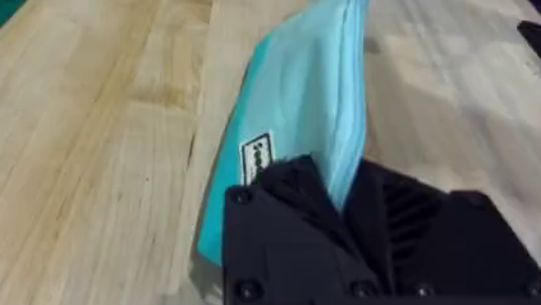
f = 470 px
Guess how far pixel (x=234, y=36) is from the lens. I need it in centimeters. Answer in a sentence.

The distance between the camera and pixel (x=234, y=36) comes out to 39.1 cm.

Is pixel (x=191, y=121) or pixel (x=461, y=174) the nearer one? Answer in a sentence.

Between pixel (x=461, y=174) and pixel (x=191, y=121), the nearer to the camera turns out to be pixel (x=191, y=121).

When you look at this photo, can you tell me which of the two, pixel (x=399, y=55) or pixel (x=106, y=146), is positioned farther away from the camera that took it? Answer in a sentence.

Of pixel (x=399, y=55) and pixel (x=106, y=146), the one sitting further away is pixel (x=399, y=55).

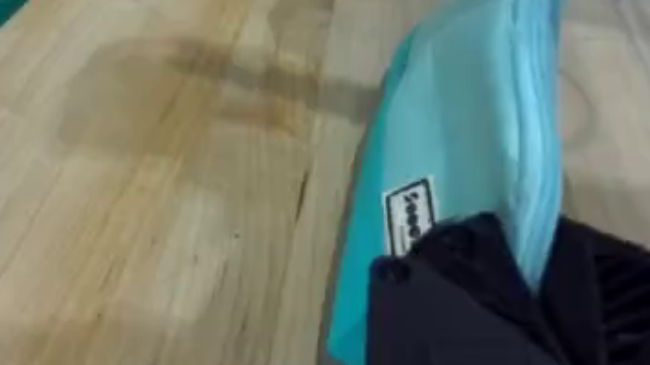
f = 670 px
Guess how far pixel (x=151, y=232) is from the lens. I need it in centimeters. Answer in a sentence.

The distance between the camera and pixel (x=151, y=232) comes out to 25.0 cm.

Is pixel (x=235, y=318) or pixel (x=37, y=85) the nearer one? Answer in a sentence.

Between pixel (x=37, y=85) and pixel (x=235, y=318), the nearer to the camera turns out to be pixel (x=235, y=318).

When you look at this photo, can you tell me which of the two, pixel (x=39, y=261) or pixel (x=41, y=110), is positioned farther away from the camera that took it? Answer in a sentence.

Of pixel (x=39, y=261) and pixel (x=41, y=110), the one sitting further away is pixel (x=41, y=110).

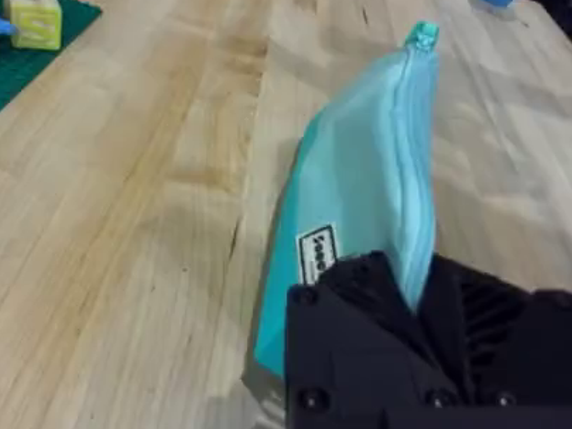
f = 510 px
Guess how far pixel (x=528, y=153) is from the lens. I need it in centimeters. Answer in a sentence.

The distance between the camera and pixel (x=528, y=153) comes out to 47.1 cm.

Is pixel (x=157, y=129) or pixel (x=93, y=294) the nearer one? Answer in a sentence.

Between pixel (x=93, y=294) and pixel (x=157, y=129), the nearer to the camera turns out to be pixel (x=93, y=294).

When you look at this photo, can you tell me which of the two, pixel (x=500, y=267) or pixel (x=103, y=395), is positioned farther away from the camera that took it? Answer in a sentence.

Of pixel (x=500, y=267) and pixel (x=103, y=395), the one sitting further away is pixel (x=500, y=267).

